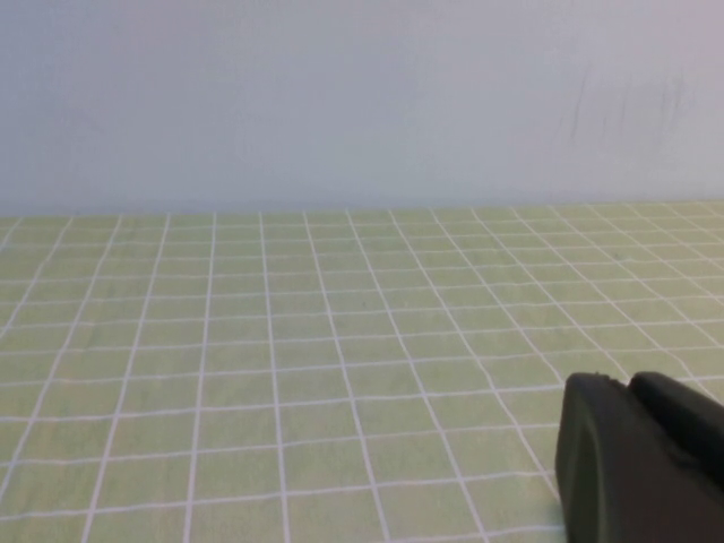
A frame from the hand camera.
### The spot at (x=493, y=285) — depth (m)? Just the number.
0.604

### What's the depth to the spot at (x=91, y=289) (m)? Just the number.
0.568

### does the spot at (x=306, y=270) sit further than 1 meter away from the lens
No.

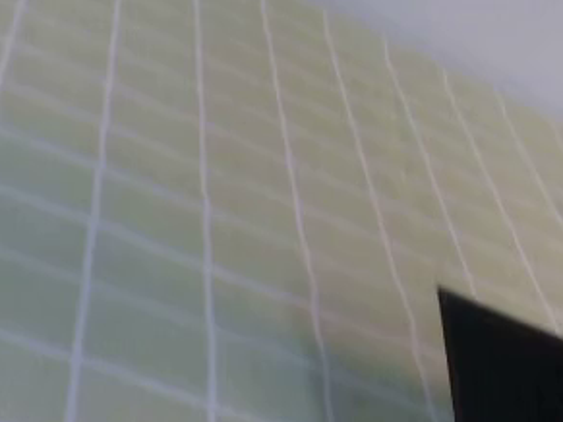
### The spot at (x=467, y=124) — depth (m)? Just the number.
0.742

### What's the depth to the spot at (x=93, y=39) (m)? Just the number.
0.563

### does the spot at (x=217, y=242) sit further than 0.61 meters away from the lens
No.

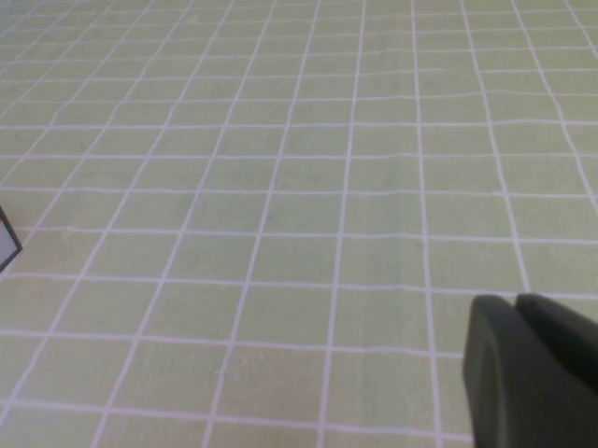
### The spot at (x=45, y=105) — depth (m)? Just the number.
0.502

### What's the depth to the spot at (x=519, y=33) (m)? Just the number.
0.544

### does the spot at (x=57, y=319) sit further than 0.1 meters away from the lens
Yes.

